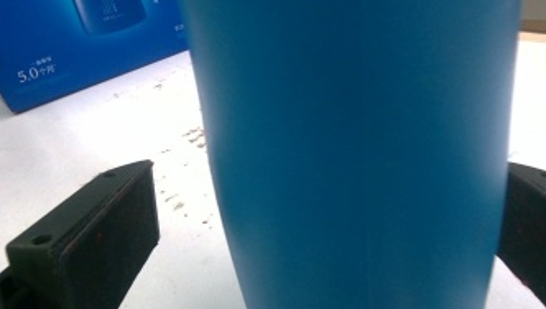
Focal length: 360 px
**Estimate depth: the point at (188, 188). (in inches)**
8.8 in

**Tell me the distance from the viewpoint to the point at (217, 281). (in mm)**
163 mm

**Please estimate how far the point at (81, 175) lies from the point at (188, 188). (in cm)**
8.9 cm

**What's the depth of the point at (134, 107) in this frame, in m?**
0.339 m

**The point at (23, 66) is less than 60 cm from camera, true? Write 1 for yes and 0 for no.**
1

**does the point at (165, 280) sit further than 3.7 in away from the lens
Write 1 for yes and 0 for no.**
1

